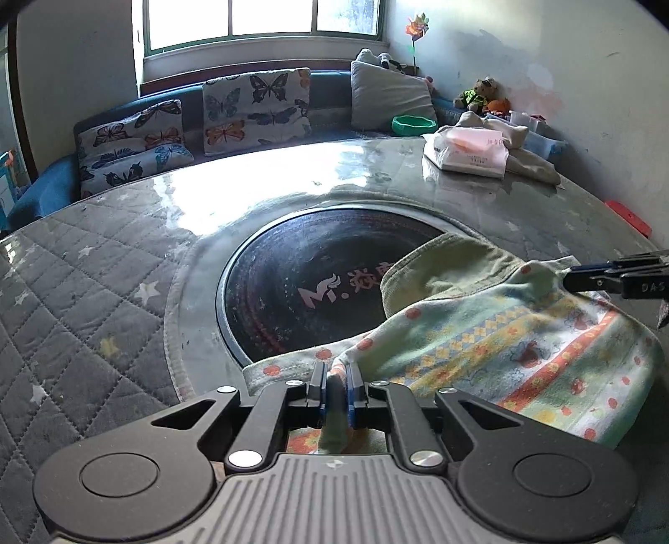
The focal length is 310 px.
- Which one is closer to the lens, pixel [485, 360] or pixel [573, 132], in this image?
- pixel [485, 360]
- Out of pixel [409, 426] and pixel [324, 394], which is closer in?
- pixel [409, 426]
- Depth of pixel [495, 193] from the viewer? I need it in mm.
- 394 mm
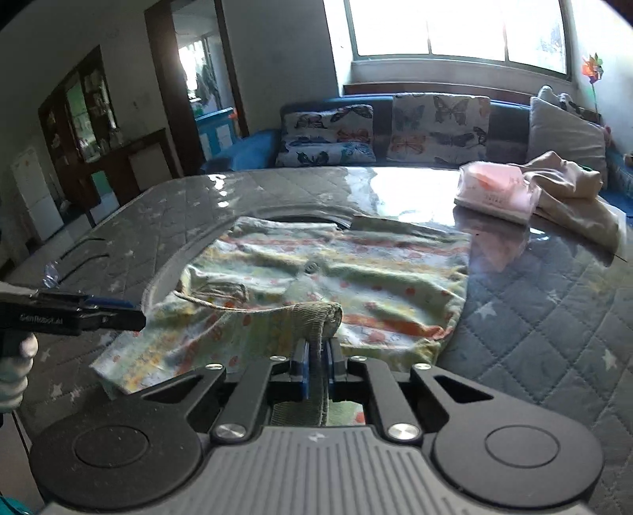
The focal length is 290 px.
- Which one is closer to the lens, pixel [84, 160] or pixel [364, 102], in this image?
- pixel [364, 102]
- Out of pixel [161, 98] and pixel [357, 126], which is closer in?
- pixel [357, 126]
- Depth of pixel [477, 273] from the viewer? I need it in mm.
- 279 mm
